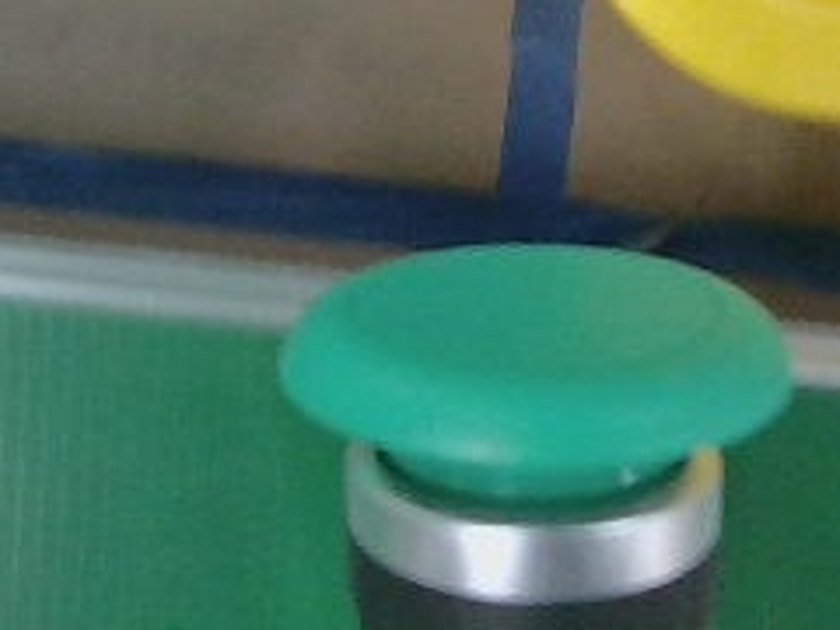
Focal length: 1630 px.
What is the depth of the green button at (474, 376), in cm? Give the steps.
Physical size ≈ 4.2 cm
Endpoints: (281, 376), (789, 376)
Size in pixels = 789 - 281 = 508 px
Depth = focal length × physical size / size in pixels = 1630 × 4.2 / 508 = 13.5 cm
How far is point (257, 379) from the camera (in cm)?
17.1
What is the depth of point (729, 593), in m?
0.176
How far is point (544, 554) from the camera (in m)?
0.124
